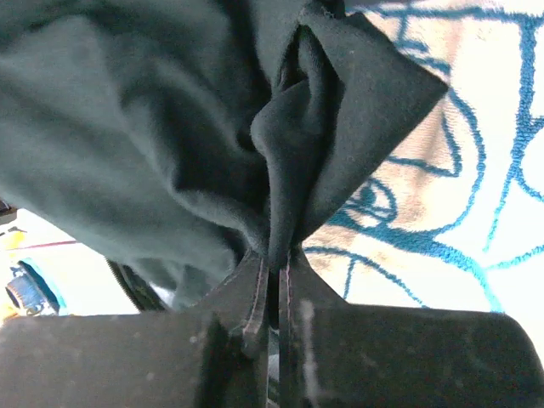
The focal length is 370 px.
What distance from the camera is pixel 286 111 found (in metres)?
0.137

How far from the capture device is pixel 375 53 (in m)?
0.121

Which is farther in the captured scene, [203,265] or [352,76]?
[203,265]

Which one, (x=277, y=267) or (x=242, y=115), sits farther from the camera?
(x=242, y=115)

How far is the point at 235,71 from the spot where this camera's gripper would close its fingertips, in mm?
86

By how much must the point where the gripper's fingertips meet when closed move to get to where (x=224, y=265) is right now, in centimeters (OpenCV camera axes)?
(-2.0, 1.5, 4.1)

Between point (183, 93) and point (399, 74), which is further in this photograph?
point (183, 93)

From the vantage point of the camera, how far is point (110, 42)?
0.176 metres

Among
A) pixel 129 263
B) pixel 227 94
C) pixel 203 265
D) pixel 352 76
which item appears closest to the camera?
pixel 352 76

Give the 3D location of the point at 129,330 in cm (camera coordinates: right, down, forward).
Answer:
(-1.3, 1.2, 3.3)

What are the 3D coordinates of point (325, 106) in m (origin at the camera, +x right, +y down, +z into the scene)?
(0.020, -0.037, 0.137)

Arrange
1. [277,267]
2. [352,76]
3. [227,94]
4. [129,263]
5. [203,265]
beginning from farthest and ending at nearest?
[129,263] > [203,265] > [227,94] > [352,76] > [277,267]

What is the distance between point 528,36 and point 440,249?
0.349 feet

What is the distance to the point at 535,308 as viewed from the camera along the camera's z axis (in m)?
0.175

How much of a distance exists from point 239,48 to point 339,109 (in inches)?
2.77

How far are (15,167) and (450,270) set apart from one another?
0.256 metres

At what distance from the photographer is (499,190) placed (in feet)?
0.544

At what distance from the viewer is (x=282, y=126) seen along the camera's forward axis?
0.133 m

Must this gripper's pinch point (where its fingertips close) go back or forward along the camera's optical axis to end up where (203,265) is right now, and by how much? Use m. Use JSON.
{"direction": "forward", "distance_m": 0.050}

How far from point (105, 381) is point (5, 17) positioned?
9.20 inches

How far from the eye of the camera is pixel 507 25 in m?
0.143

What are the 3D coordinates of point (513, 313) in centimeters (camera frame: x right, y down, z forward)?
(12.2, 5.5, 18.2)

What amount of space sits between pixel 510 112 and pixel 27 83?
244 mm

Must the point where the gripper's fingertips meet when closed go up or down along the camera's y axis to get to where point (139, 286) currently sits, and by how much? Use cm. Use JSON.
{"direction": "down", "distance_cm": 5.1}

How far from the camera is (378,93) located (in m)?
0.121

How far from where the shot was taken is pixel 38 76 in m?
0.197

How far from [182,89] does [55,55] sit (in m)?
0.072
